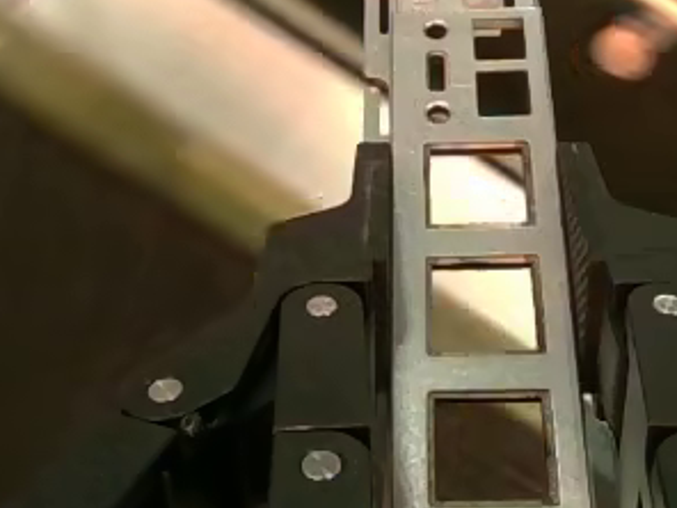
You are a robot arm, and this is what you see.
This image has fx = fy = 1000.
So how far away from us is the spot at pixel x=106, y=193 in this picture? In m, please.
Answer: Approx. 0.491 metres
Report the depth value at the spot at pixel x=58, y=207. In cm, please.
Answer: Approx. 47.5 centimetres
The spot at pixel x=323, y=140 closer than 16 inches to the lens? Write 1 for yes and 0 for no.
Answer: 0
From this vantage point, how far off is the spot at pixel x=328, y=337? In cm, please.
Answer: Approx. 11.7 centimetres
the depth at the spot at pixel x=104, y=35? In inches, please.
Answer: Approx. 21.8 inches
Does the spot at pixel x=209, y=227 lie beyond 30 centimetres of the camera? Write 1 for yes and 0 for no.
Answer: 1
